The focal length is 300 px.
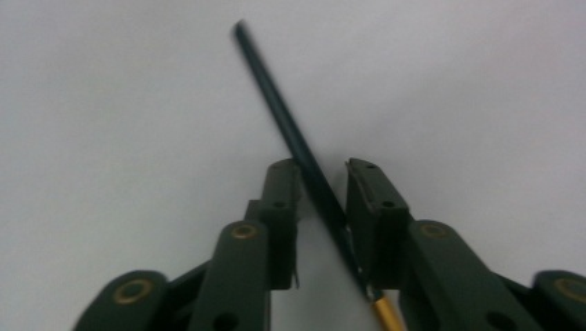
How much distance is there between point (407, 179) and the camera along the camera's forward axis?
4.47 inches

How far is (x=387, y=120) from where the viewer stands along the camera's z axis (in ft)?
0.365

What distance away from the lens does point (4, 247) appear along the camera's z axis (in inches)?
4.45

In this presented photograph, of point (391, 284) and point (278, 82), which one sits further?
point (278, 82)

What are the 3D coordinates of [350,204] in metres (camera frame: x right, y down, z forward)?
(0.016, 0.011, 0.086)

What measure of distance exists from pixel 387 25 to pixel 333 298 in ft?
0.346

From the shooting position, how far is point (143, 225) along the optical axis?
11.3 cm

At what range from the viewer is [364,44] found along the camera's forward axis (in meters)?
0.109

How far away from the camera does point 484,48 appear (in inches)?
4.31

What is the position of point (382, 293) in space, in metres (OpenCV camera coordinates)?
(0.031, 0.045, 0.106)

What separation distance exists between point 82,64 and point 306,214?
9.7cm

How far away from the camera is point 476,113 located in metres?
0.112

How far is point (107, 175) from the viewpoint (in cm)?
11.1

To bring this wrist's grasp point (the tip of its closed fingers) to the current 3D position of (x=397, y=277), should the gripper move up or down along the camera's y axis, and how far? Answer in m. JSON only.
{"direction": "down", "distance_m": 0.018}

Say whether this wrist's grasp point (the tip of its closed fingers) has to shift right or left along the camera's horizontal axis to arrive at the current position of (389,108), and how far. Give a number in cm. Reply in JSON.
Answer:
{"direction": "right", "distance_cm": 2.6}

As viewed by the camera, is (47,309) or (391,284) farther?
(47,309)

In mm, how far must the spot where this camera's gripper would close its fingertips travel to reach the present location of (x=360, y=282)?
40

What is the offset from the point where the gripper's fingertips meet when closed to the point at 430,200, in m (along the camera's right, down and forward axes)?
(0.043, 0.006, 0.001)

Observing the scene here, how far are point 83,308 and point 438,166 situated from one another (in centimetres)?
14.8

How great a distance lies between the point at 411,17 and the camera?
10.8 centimetres

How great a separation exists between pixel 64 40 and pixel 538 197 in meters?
0.186

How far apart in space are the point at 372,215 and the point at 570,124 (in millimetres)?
101

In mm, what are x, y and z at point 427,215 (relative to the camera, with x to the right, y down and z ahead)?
(52, 19, 115)

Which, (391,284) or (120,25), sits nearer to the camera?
(391,284)

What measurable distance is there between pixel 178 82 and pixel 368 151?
0.243 ft
